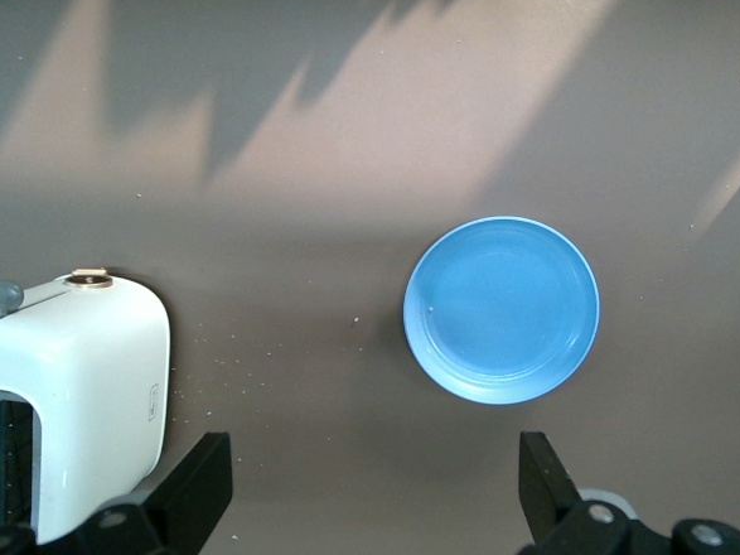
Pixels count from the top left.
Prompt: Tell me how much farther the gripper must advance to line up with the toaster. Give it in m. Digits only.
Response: 0.221

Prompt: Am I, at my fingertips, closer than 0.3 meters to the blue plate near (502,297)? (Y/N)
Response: N

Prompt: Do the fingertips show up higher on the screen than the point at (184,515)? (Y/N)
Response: Y

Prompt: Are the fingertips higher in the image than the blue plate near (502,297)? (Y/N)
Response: N

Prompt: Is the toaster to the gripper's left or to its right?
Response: left

